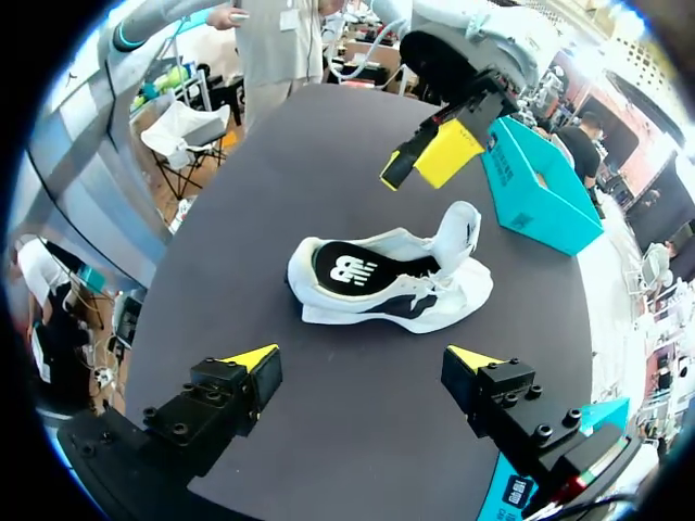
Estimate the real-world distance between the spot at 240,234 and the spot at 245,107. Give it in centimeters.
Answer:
83.6
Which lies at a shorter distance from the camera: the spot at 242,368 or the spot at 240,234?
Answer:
spot at 242,368
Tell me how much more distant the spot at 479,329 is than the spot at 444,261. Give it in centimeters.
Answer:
8.0
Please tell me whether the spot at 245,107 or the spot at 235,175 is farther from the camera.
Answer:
spot at 245,107
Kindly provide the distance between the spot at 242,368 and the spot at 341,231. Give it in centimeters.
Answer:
31.3
